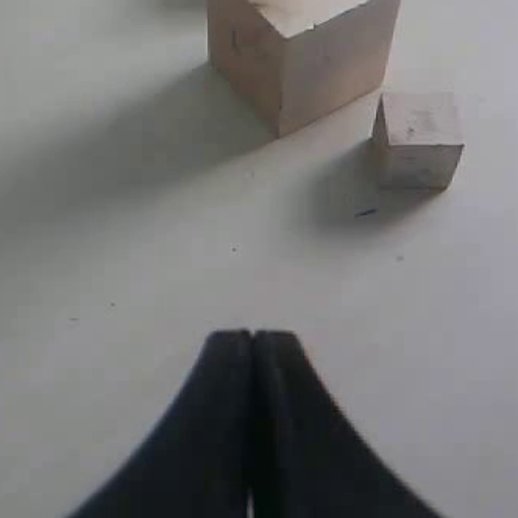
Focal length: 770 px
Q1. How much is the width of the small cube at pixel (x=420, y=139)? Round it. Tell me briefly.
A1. Best guess: 5 cm.

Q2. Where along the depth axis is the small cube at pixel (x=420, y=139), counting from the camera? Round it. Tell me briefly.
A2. Maybe 41 cm.

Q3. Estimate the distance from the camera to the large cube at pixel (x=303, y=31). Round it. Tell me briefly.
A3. Somewhere near 40 cm.

